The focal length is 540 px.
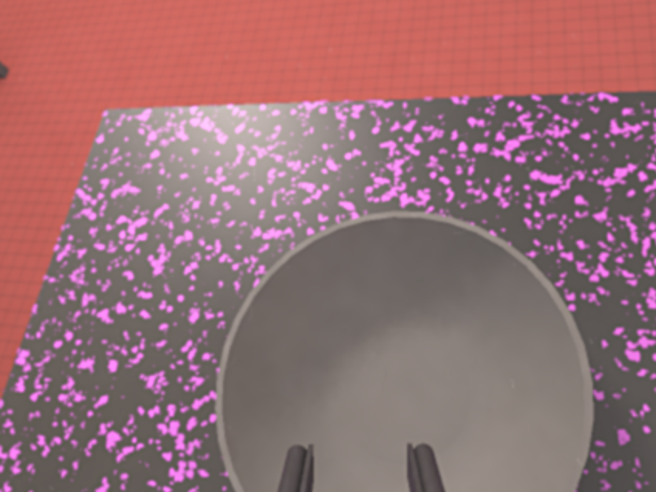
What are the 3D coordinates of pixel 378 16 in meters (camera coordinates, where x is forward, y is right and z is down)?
(1.553, 0.146, -0.666)

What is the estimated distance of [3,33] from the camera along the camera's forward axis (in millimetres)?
1964

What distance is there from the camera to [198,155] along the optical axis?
1.164 feet

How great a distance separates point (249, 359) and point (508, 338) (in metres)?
0.122

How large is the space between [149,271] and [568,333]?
23.6cm

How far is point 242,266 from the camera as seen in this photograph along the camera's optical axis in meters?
0.313

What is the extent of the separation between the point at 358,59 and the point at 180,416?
1376mm

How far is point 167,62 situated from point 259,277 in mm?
1574

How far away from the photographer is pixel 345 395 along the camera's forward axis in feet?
0.867

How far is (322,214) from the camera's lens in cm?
31.4

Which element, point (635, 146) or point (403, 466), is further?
point (635, 146)

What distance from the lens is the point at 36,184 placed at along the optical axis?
1.623 m

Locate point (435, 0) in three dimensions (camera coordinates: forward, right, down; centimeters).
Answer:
(152.2, 30.7, -69.9)

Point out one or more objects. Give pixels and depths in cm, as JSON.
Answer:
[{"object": "bowl", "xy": [401, 372], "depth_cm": 26.2}]

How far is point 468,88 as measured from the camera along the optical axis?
1375 millimetres

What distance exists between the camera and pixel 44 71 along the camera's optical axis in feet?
5.981
